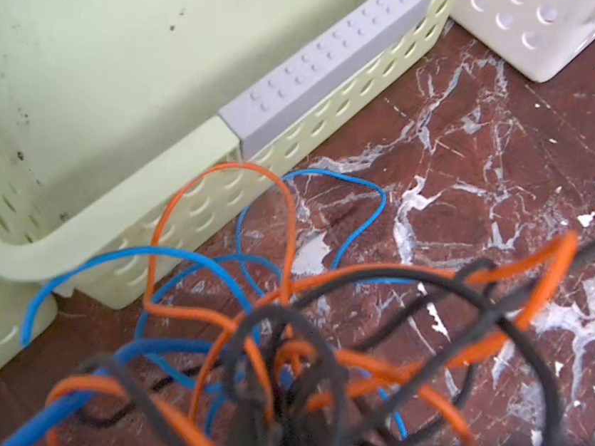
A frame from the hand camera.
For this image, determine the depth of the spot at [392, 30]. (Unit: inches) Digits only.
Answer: 5.6
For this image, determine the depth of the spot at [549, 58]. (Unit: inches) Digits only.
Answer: 8.5
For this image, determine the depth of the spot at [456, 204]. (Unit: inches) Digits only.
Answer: 8.3
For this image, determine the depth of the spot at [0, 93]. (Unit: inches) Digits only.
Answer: 8.7
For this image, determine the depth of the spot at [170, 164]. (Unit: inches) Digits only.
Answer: 4.7
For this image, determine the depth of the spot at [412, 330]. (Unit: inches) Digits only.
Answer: 7.6
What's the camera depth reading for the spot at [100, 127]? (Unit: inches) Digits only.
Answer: 8.5
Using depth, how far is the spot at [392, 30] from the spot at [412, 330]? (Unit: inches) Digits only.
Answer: 4.2
